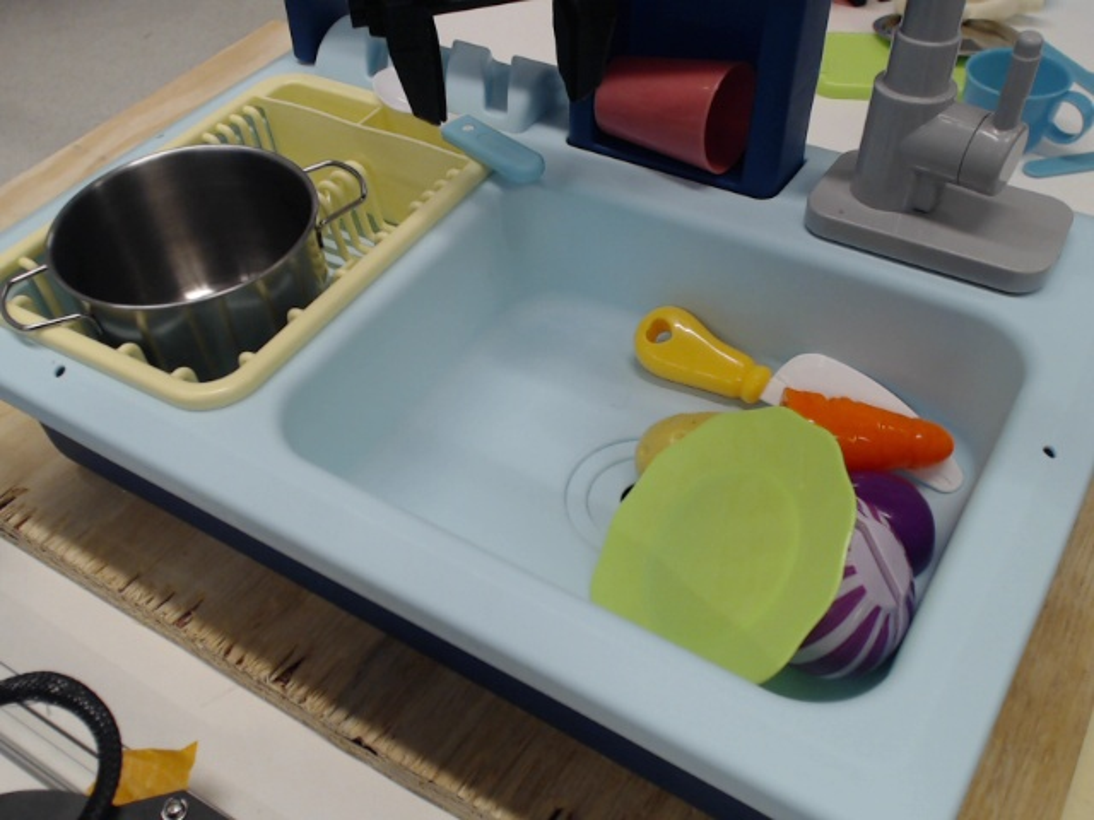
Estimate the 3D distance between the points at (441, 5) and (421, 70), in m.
0.023
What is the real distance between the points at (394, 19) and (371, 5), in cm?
1.1
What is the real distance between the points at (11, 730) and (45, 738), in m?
0.010
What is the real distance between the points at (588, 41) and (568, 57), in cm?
1.0
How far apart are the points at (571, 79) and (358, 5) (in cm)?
8.3
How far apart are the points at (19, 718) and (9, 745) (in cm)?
0.8
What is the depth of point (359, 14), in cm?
36.1
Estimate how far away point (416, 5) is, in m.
0.363
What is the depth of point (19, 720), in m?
0.276
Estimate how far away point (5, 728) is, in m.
0.275
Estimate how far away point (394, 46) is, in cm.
36.3
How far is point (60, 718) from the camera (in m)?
0.277
